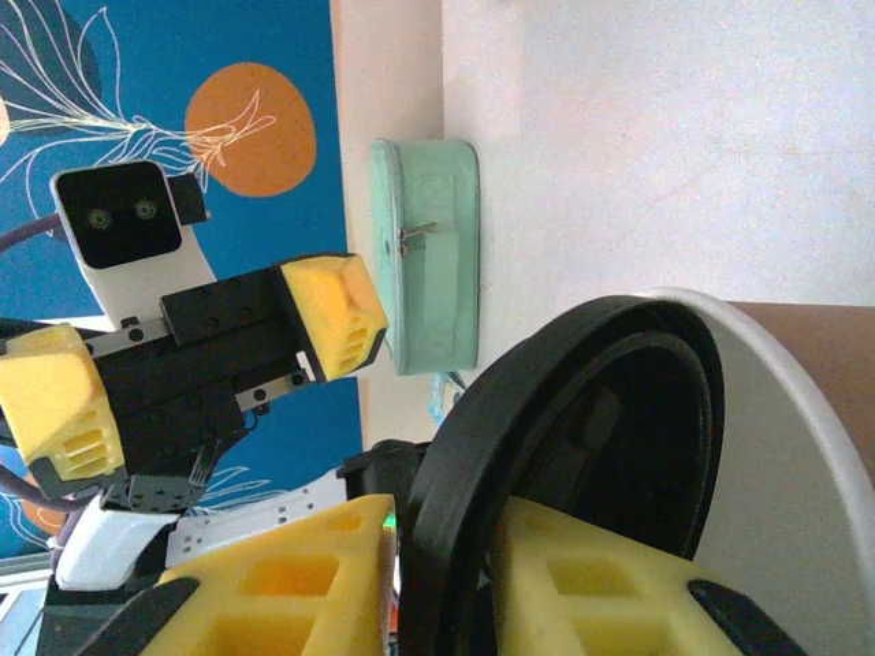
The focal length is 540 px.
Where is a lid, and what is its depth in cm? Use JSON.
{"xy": [387, 183], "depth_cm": 51.8}
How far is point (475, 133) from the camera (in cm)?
53.7
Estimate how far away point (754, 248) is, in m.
0.197
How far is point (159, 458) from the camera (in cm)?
22.3
